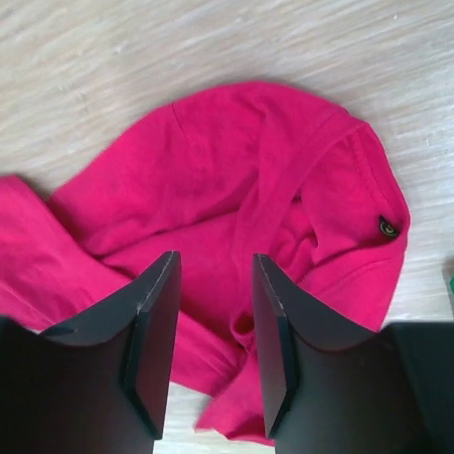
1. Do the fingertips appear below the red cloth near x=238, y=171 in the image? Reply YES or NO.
YES
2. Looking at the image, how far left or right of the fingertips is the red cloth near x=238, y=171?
right 0.6 inches
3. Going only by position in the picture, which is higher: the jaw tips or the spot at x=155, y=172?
the spot at x=155, y=172
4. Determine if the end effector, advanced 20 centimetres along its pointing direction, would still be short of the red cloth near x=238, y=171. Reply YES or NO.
NO
